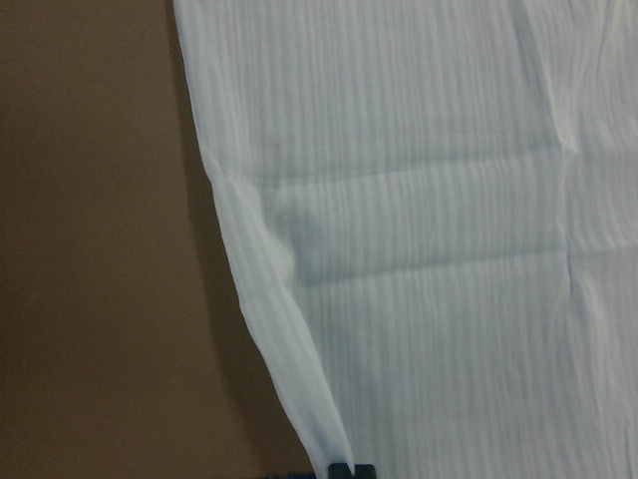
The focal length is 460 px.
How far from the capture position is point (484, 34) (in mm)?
197

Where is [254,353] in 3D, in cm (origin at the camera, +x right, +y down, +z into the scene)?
(-2.5, 4.2, 17.6)

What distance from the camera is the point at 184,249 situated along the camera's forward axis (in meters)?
0.178

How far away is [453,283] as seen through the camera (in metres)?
0.185

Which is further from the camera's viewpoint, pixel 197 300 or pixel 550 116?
pixel 550 116

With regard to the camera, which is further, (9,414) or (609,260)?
(609,260)

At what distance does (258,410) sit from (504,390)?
0.319 ft

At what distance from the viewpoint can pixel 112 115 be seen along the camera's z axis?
0.593 ft

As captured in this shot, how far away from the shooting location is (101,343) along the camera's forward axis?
17.2cm

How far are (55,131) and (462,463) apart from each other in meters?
0.203

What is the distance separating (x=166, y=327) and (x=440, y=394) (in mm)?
108

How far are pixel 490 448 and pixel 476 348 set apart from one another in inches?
1.53

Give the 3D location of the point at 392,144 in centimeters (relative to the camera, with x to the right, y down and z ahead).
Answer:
(3.0, -4.0, 18.9)

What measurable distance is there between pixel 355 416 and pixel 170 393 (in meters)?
0.070

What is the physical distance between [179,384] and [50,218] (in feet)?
0.261

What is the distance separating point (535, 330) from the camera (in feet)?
0.616

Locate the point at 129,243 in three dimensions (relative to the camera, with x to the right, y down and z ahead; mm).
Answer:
(-72, 1, 176)

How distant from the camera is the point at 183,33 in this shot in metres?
0.185

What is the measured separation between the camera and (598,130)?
198 millimetres

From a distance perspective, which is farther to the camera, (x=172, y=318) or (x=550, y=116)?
(x=550, y=116)

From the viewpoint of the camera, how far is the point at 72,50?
18.2 centimetres
